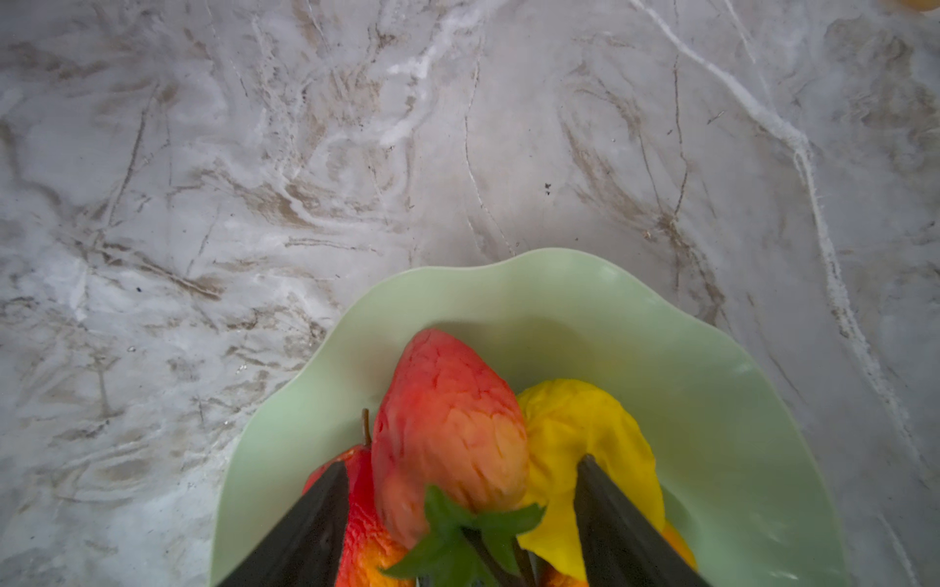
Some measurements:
**Question:** The pale green fruit bowl at pixel (553, 312): offset from the fingertips, in the hand frame? Reply in plain English.
**Answer:** You'd move 0.039 m to the right, 0.017 m up and 0.058 m forward.

**Question:** If I'm looking through this camera, how far away is the lumpy yellow fruit at pixel (579, 422)? Reply in plain English.
**Answer:** Around 0.117 m.

**Question:** Is the lumpy yellow fruit at pixel (579, 422) on the left or right of the gripper as seen in the photo? Reply in plain English.
**Answer:** That's right.

